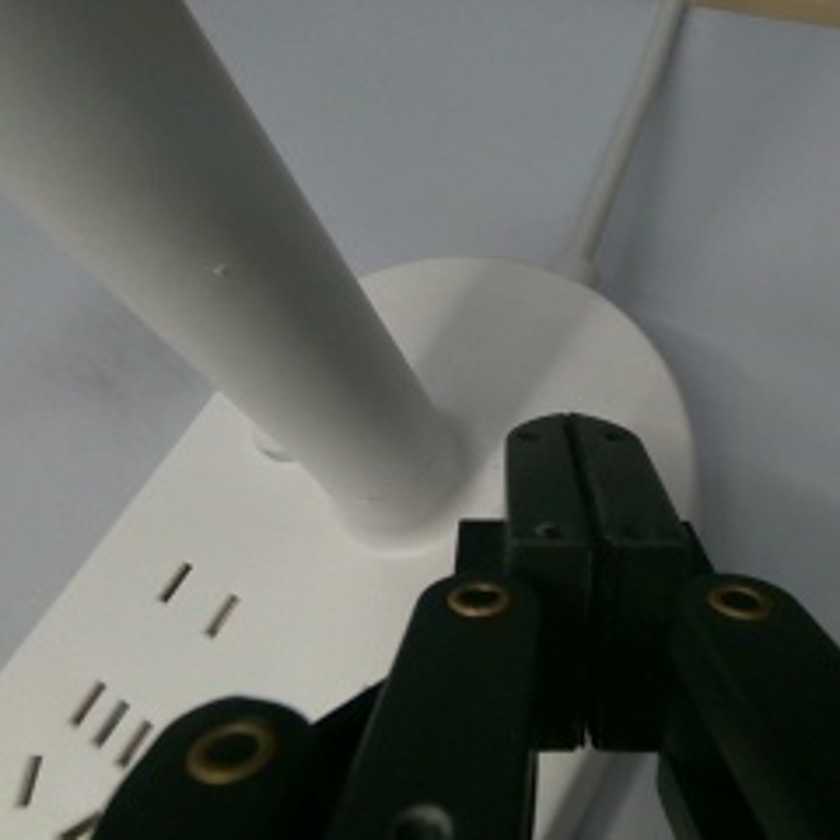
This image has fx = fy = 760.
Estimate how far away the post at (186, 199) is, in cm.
6.9
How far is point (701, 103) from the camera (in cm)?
19.4
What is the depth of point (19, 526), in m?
0.189
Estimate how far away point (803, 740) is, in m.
0.054
